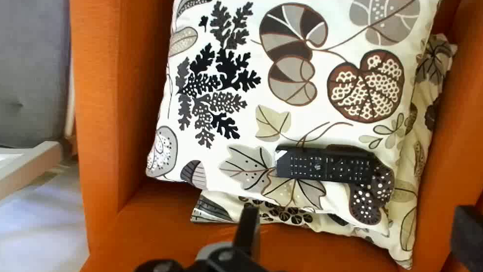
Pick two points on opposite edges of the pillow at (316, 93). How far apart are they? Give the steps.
Actual span ≈ 43.0 cm
Edge pixels: (168, 62), (416, 115)
Span in the image = sqrt((416 - 168)^2 + (115 - 62)^2) = 254 px
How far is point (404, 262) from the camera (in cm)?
66.8
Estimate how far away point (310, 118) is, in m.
0.556
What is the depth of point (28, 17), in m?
0.732
